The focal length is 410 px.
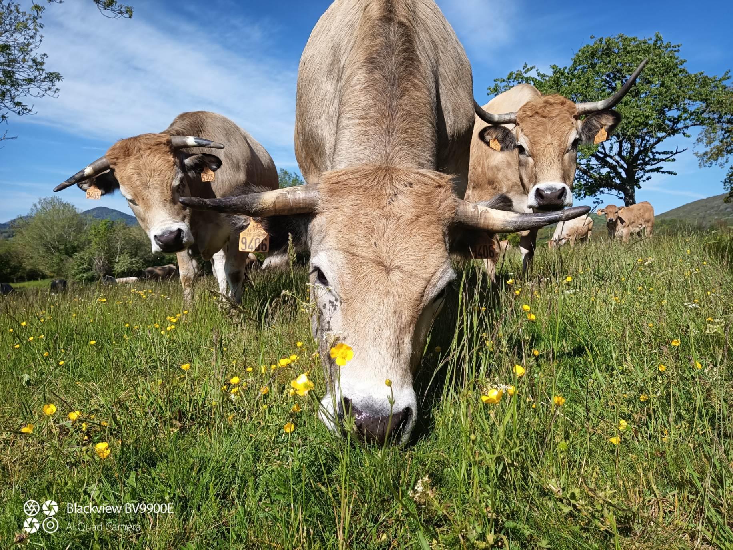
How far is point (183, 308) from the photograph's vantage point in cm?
571

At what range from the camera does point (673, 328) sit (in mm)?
3342

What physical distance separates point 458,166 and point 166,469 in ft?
16.1

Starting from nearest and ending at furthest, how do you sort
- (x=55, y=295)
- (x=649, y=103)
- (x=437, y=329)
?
(x=437, y=329) → (x=55, y=295) → (x=649, y=103)

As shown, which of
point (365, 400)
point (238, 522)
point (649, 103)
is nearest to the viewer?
point (238, 522)

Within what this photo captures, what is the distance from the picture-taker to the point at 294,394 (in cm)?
229

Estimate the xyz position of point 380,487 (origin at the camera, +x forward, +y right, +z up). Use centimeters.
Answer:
(188, 6, -96)

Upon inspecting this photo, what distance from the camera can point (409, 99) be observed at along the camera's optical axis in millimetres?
3676

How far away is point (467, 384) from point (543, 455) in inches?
25.8

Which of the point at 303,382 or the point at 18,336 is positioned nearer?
the point at 303,382

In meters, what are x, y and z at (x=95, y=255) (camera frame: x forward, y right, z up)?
(54.31, -35.60, 2.55)

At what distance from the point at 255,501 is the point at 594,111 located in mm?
8636

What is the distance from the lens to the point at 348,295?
2.54m

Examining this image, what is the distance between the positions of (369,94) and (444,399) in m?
2.63

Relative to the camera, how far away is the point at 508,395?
8.12ft

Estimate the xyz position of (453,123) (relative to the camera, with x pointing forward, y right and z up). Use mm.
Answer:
(4992, 1046, 1833)

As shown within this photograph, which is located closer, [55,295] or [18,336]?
[18,336]

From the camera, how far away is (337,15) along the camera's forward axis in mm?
5422

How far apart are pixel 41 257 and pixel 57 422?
258 feet

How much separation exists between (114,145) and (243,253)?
8.62 feet

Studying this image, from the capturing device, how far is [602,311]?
4.07 m

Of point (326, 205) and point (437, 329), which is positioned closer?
point (326, 205)

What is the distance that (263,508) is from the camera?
187 centimetres
